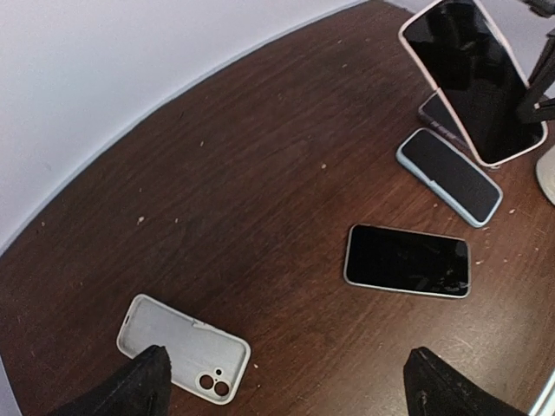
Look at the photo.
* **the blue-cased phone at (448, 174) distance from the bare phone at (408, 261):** 14 centimetres.
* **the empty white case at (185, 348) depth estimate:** 28 centimetres.
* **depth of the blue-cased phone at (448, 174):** 34 centimetres.
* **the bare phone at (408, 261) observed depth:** 30 centimetres.
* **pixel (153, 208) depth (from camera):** 36 centimetres.
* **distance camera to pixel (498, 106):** 19 centimetres.
